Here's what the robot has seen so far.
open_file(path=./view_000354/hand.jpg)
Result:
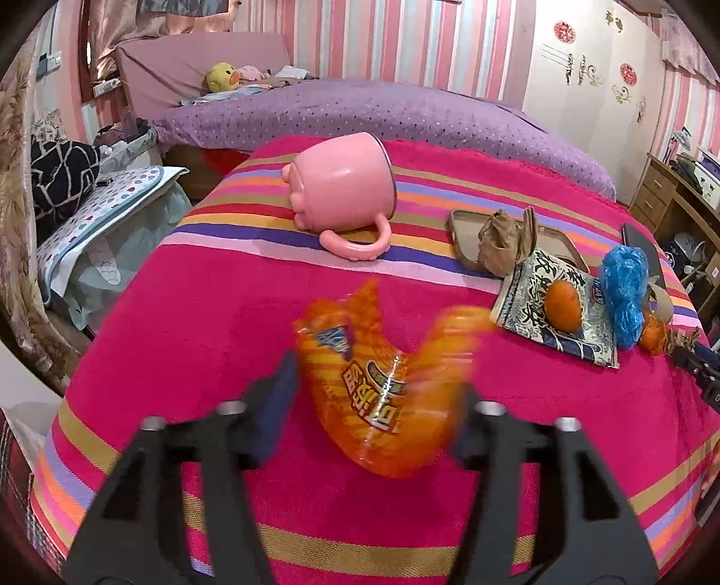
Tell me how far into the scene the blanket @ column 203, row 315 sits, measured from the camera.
It's about 6.2 in away.

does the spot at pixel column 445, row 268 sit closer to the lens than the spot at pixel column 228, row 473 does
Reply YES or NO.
NO

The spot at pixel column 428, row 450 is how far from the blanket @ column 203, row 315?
Around 5.9 in, point to point.

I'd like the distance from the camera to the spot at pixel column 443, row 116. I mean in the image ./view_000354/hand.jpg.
Its depth is about 32.3 in.

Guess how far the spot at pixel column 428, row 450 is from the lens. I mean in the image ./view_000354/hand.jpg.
It's roughly 3.5 in from the lens.

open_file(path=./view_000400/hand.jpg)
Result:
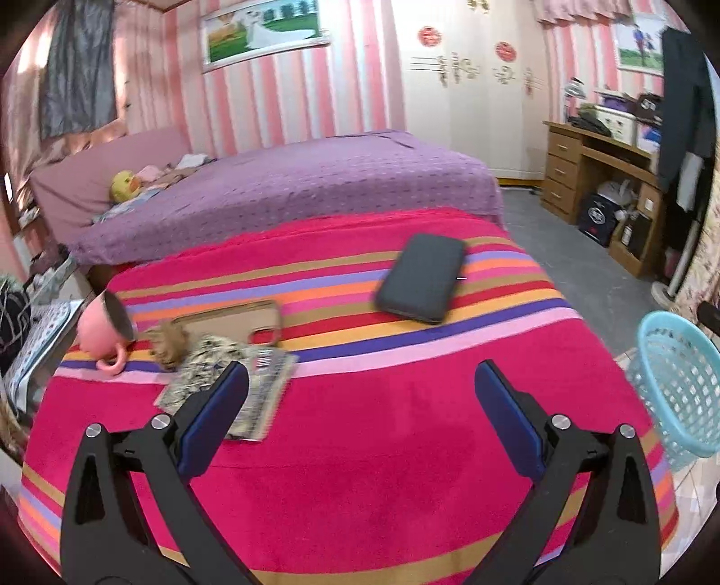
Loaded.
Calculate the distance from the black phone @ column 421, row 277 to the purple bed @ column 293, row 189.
roughly 30.2 in

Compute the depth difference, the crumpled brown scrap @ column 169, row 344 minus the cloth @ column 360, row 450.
1.8 in behind.

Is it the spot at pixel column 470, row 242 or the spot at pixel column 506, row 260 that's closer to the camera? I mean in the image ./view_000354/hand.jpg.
Looks like the spot at pixel column 506, row 260.

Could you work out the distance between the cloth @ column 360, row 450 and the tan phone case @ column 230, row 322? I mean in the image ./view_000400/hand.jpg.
Close to 8.1 in.

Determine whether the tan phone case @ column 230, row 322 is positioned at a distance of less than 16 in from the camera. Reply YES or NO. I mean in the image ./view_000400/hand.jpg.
YES

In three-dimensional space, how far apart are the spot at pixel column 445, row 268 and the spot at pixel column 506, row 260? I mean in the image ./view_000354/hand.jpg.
Around 1.9 in, point to point.

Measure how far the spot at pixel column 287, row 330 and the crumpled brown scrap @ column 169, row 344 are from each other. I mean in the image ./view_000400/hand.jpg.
Straight line: 4.9 in.

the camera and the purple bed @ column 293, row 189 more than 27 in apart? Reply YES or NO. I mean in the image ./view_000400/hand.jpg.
YES

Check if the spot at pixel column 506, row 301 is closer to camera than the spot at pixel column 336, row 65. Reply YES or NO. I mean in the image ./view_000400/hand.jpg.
YES

